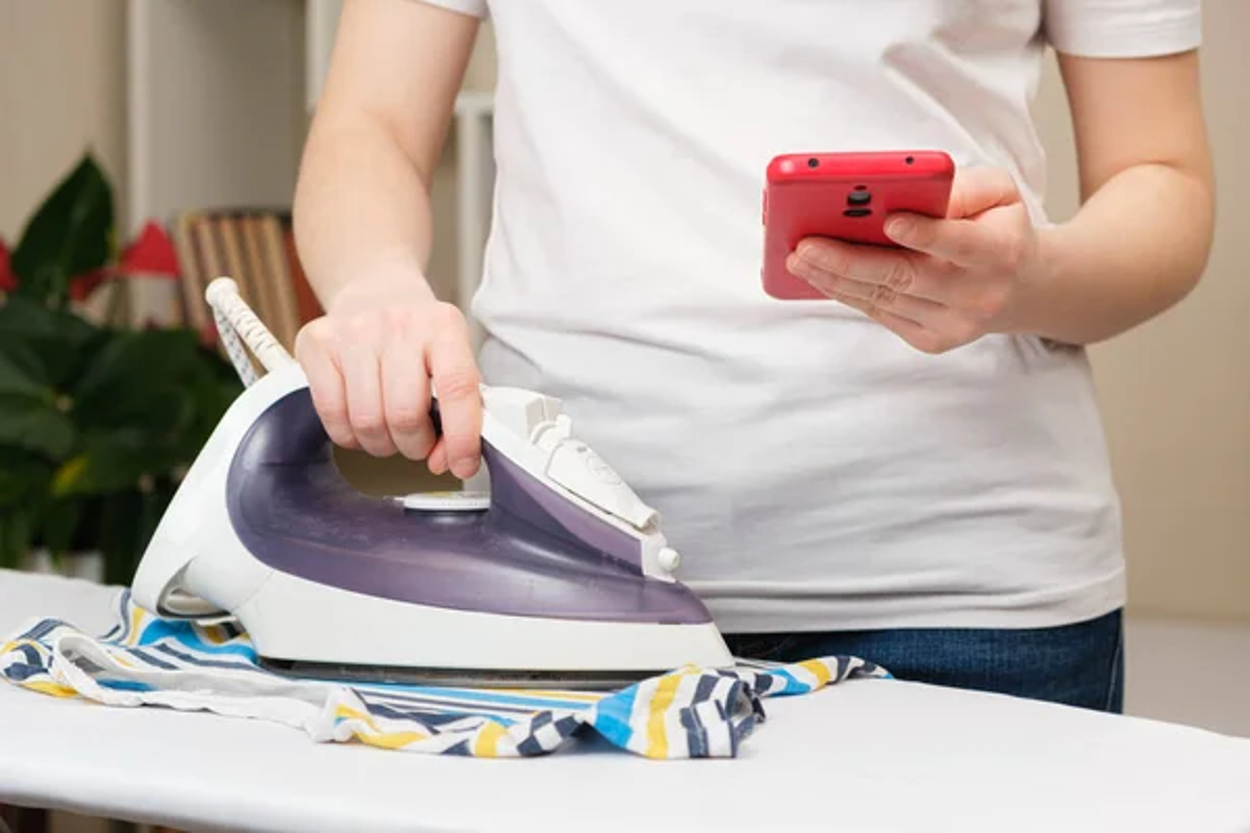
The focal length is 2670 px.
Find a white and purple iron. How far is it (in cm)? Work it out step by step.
Position in the image: (419, 550)
Edges: (178, 496), (719, 634)
Size in the image = √((719 − 178)² + (634 − 496)²) = 558 px
Physical size ≈ 26.3 cm
Distance from the camera = focal length × physical size ÷ size in the image = 2670 × 26.3 ÷ 558 = 125.8 cm
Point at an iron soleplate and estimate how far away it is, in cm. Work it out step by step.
Position in the image: (459, 677)
Edges: (259, 661), (671, 669)
Size in the image = √((671 − 259)² + (669 − 661)²) = 412 px
Physical size ≈ 19.1 cm
Distance from the camera = focal length × physical size ÷ size in the image = 2670 × 19.1 ÷ 412 = 123.8 cm
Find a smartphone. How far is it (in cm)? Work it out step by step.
Position in the image: (844, 203)
Edges: (765, 238), (948, 157)
Size in the image = √((948 − 765)² + (238 − 157)²) = 200 px
Physical size ≈ 8.4 cm
Distance from the camera = focal length × physical size ÷ size in the image = 2670 × 8.4 ÷ 200 = 112.1 cm
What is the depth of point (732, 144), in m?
1.35
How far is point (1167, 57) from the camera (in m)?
1.41
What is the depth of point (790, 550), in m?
1.34
